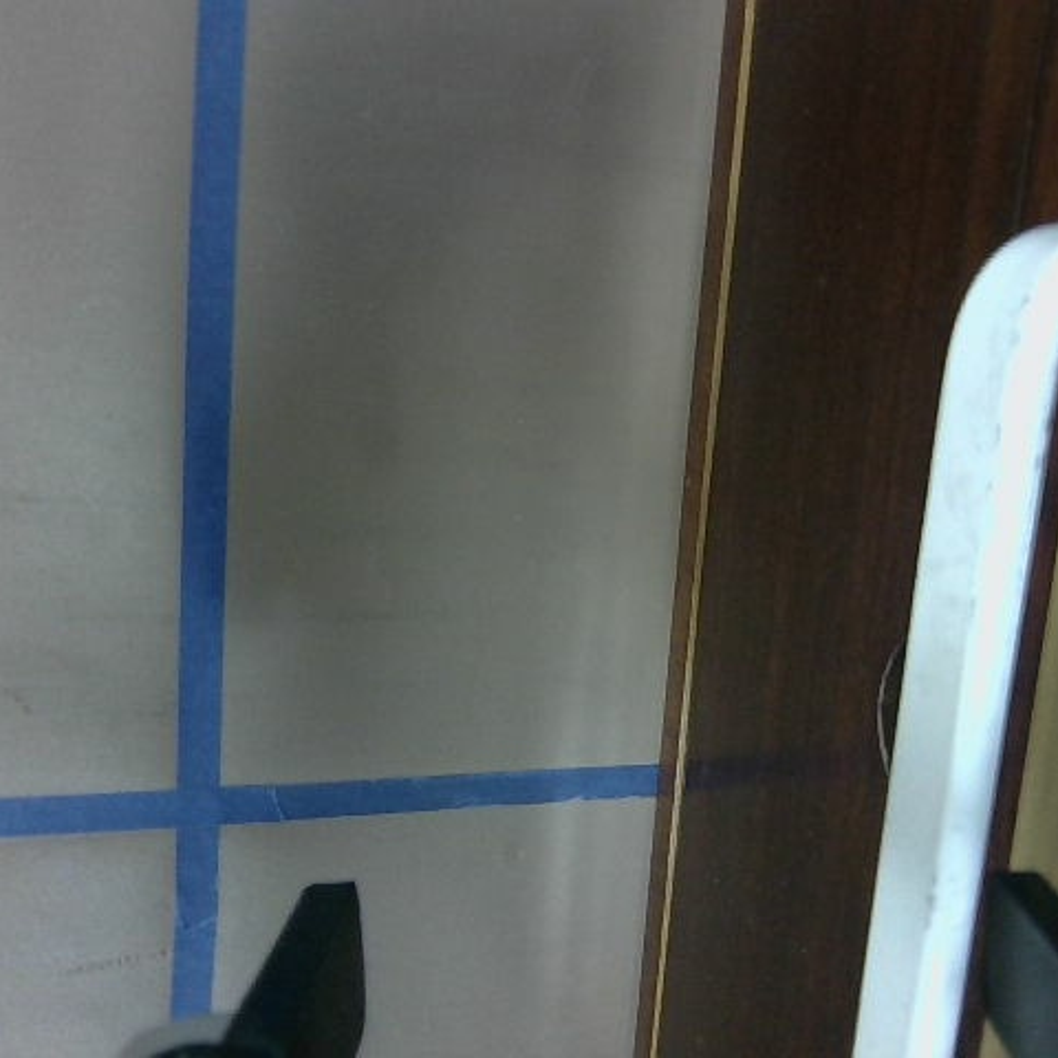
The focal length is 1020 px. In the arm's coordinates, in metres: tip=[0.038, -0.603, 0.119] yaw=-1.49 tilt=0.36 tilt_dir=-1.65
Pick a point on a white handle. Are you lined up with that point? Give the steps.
White handle: at (968, 662)
Spot straight below the gripper: (478, 679)
Error right in the picture ≈ 0.026 m
Error up in the picture ≈ 0.045 m
Picture right, in the arm's axes = (cos(yaw), sin(yaw)) = (cos(-1.49), sin(-1.49)) = (0.081, -0.997)
Picture up, in the arm's axes = (-sin(yaw), cos(yaw)) = (0.997, 0.081)
Move = error right * picture right + error up * picture up = 0.026 * (0.081, -0.997) + 0.045 * (0.997, 0.081) = (0.047, -0.022) m
Target = tip + move = (0.038, -0.603) + (0.047, -0.022) = (0.085, -0.625) m
Distance to move = sqrt(0.047^2 + (-0.022)^2) = 0.052 m
Lined up (within 0.02 m)? 0.052 >= 0.02, so no
